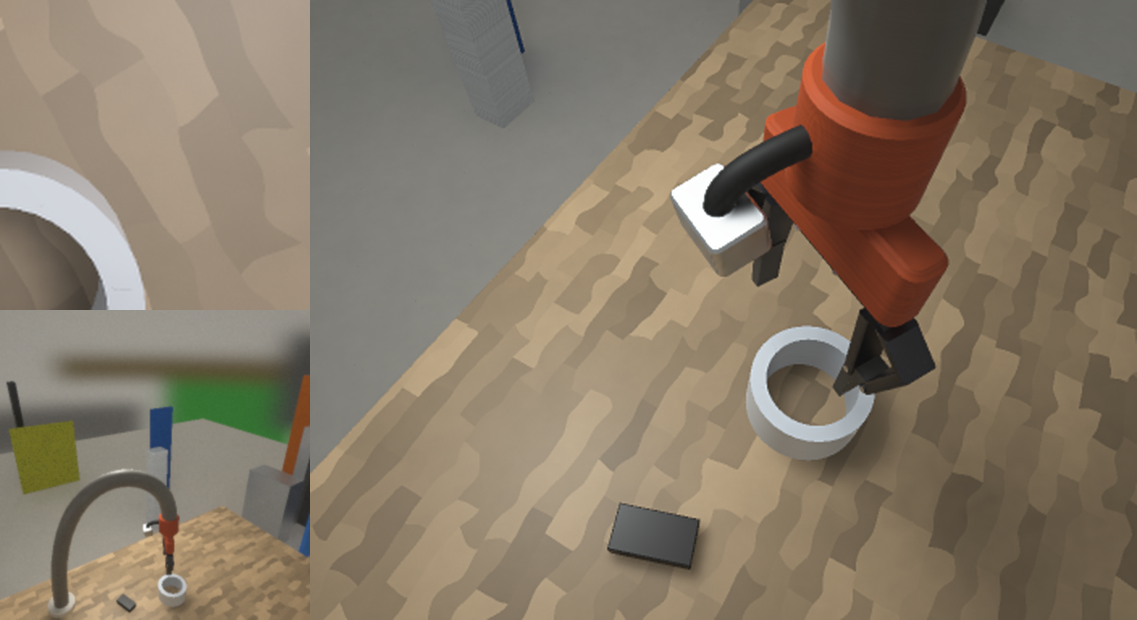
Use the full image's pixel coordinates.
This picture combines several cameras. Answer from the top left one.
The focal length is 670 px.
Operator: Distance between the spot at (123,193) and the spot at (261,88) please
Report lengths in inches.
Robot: about 2.6 inches
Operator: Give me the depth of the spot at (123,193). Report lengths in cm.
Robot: about 26.8 centimetres
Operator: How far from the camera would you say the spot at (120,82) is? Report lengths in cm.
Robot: about 26.2 centimetres
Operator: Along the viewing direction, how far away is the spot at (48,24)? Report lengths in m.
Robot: about 0.256 metres
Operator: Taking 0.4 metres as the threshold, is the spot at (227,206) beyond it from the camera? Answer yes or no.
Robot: no
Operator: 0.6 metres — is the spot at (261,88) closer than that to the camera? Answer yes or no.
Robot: yes
